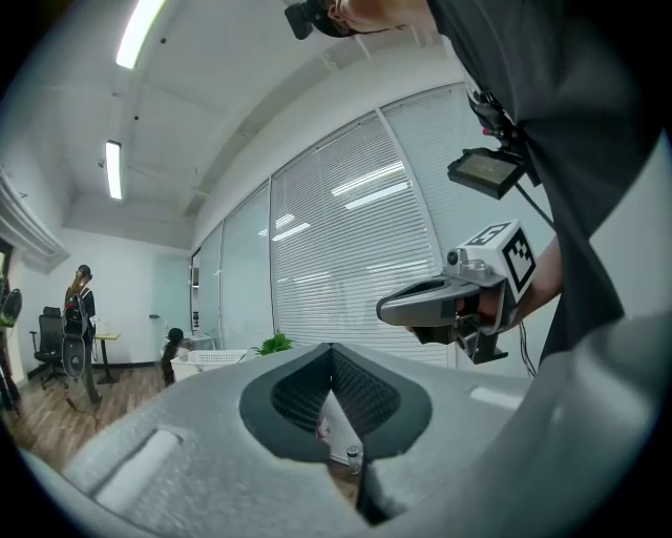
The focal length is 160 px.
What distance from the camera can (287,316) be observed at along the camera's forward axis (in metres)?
1.09

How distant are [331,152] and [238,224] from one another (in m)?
1.31

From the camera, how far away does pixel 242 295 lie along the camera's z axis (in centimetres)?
143.6

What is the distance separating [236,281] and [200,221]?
8.816 ft

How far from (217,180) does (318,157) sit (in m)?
2.78

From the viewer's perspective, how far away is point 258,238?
1.38 meters

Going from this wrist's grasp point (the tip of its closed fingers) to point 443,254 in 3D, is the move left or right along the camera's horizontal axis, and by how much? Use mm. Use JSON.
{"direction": "right", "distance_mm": 504}

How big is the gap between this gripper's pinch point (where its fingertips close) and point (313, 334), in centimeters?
93.6

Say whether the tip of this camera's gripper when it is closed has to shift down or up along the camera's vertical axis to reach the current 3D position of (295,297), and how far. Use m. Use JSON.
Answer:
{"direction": "down", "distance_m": 0.158}

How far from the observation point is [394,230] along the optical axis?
2.541 ft

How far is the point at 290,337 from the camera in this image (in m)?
1.05

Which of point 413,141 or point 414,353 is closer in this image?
point 414,353

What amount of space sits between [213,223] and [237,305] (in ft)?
5.50

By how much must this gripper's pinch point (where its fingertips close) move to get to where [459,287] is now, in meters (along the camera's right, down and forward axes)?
(0.121, -0.033, 0.026)

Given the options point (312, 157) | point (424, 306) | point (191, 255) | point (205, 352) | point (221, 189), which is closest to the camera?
point (424, 306)

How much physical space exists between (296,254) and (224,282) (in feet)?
4.15

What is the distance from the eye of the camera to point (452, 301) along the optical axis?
0.419ft

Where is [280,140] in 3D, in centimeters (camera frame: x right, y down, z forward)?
(-59.2, -143.8, 145.7)

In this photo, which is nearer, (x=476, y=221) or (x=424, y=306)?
(x=424, y=306)

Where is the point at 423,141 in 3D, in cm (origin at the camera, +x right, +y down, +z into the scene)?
(54.0, -75.6, 72.2)

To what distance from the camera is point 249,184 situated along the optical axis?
1.66 metres

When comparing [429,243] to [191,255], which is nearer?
[429,243]

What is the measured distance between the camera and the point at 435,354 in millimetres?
598

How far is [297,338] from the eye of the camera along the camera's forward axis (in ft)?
3.34

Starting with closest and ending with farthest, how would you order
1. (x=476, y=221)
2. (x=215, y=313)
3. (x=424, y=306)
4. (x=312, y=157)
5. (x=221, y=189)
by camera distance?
(x=424, y=306) → (x=476, y=221) → (x=312, y=157) → (x=215, y=313) → (x=221, y=189)

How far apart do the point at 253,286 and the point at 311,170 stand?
1.11 m

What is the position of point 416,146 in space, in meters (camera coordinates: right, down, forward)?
(0.496, -0.724, 0.747)
